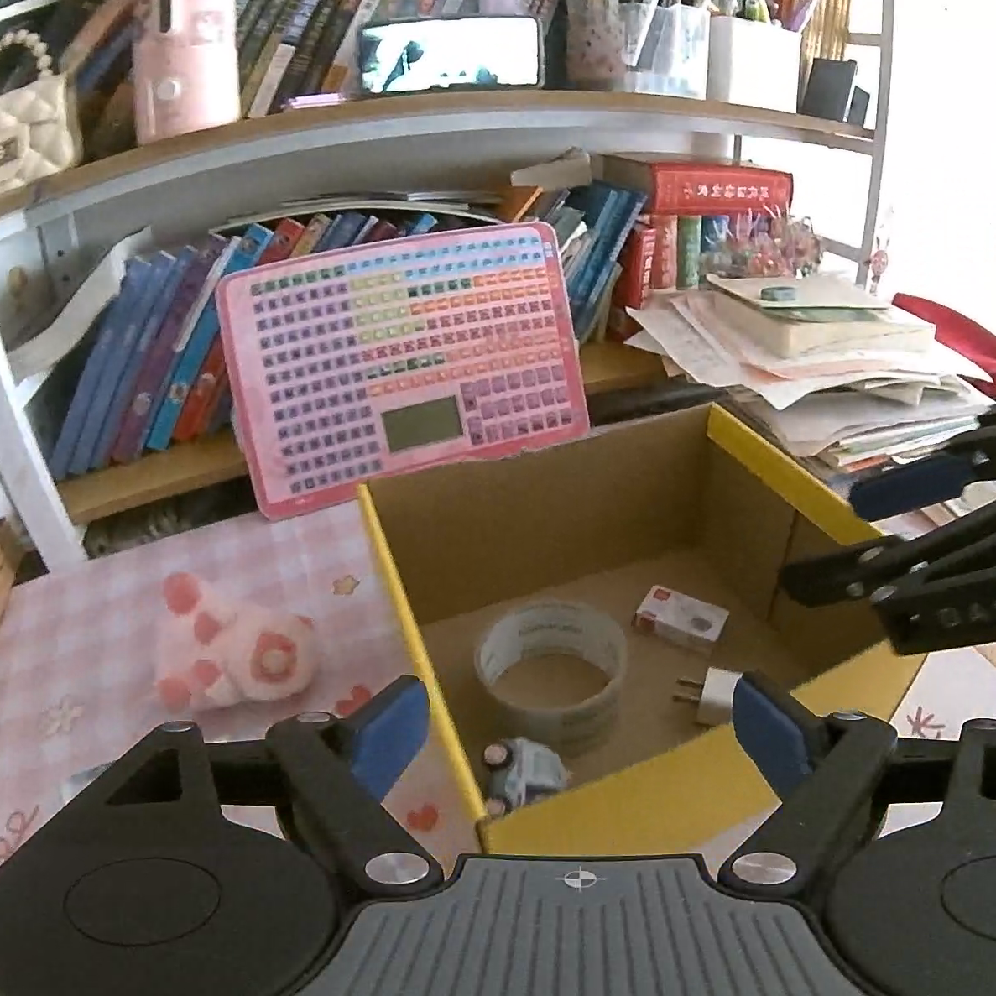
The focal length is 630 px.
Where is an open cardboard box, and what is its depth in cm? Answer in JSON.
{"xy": [774, 475], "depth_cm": 36.7}
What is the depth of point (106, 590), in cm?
41.4
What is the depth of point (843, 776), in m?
0.078
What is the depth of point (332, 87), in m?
0.406
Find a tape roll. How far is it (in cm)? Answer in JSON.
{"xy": [553, 669], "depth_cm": 37.6}
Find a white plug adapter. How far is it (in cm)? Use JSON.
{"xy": [714, 698], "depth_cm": 33.3}
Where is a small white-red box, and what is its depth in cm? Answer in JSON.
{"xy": [680, 616], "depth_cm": 39.6}
